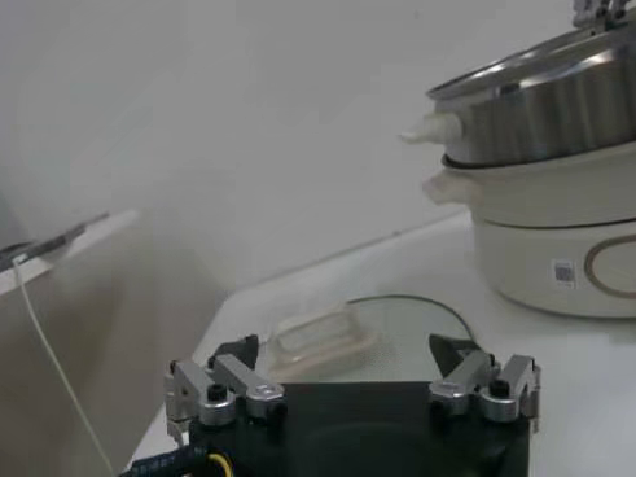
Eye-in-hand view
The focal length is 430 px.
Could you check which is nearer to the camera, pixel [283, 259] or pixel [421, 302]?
pixel [421, 302]

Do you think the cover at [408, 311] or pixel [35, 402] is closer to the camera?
the cover at [408, 311]

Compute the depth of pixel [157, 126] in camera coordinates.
around 29.0 in

